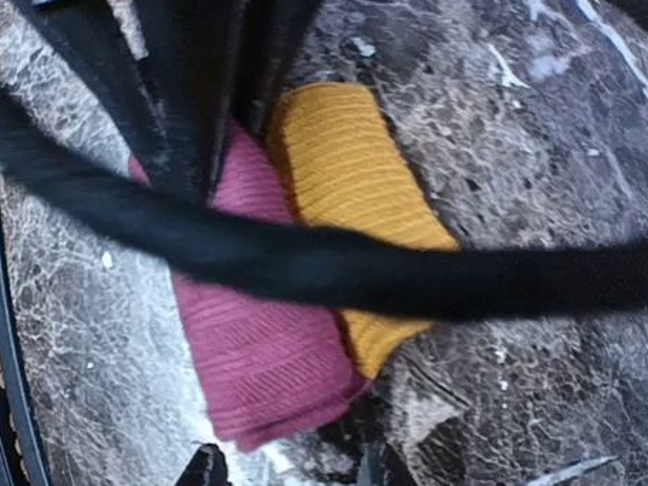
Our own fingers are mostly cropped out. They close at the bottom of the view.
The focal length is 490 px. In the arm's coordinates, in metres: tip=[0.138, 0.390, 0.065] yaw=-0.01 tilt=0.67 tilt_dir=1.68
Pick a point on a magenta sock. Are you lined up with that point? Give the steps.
Magenta sock: at (277, 375)
Where the gripper would land, going straight down: (306, 444)
Error right in the image ≈ -0.006 m
Error up in the image ≈ 0.015 m
Image right, in the arm's axes = (cos(yaw), sin(yaw)) = (cos(-0.01), sin(-0.01)) = (1.000, -0.010)
Image up, in the arm's axes = (-sin(yaw), cos(yaw)) = (0.010, 1.000)
Move = error right × image right + error up × image up = -0.006 × (1.000, -0.010) + 0.015 × (0.010, 1.000) = (-0.006, 0.015) m
Target = tip + move = (0.138, 0.390) + (-0.006, 0.015) = (0.132, 0.405) m
Distance to move = √((-0.006)² + 0.015²) = 0.016 m
Lined up (within 0.02 m)? 0.016 < 0.02, so yes
